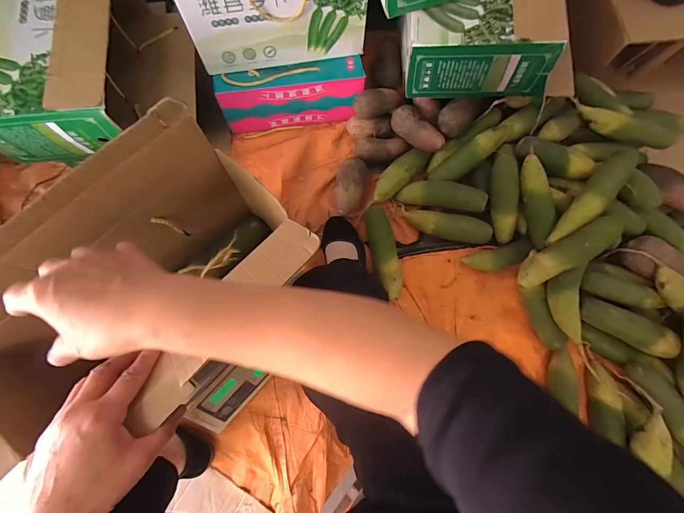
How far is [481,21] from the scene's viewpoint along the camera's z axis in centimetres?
60.2

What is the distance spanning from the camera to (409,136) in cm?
76.1

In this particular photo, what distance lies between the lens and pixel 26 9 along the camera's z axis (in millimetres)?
596

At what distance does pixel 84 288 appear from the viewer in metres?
0.21

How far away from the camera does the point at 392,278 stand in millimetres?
688

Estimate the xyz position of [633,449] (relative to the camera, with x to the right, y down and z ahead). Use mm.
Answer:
(537, 355, 604)

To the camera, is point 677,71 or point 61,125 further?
point 677,71

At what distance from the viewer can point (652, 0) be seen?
787mm

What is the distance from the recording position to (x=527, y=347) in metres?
0.72

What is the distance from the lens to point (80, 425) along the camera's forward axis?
0.834 ft

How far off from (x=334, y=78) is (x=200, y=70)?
1.005ft

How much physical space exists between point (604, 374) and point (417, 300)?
0.40 m

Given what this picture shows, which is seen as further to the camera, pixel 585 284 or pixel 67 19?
pixel 585 284

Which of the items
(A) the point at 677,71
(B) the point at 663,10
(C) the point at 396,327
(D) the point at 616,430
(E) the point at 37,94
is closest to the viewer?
(C) the point at 396,327

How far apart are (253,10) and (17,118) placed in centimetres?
44.7

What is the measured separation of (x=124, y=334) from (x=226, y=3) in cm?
64.6

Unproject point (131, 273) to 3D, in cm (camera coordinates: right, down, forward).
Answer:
(-14.7, 1.2, 22.8)

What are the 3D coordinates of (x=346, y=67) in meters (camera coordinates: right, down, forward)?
(0.010, -0.431, 0.744)

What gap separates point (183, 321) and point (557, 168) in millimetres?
813

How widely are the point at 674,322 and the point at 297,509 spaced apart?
83.3 cm

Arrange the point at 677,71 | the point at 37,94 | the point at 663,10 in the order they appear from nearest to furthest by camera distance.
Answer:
1. the point at 37,94
2. the point at 663,10
3. the point at 677,71

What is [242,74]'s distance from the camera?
2.398 ft
